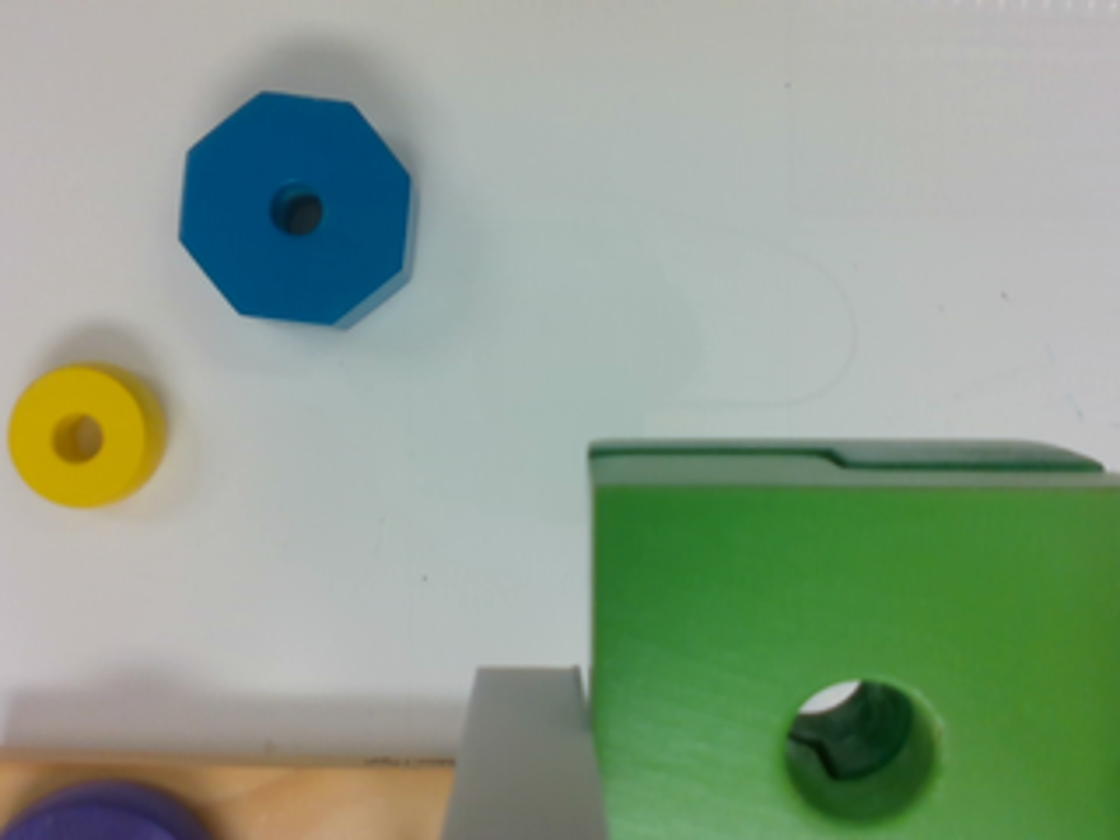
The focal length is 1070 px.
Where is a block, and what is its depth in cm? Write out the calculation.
Position in the image: (299, 194)
Endpoints: (182, 194), (412, 223)
Apparent span = sqrt((412 - 182)^2 + (223 - 194)^2) = 232 px
Actual span ≈ 7.2 cm
Depth = focal length * actual span / apparent span = 1070 * 7.2 / 232 = 33.2 cm
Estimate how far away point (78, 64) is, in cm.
36.2
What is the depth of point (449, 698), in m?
0.37
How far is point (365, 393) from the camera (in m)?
0.37
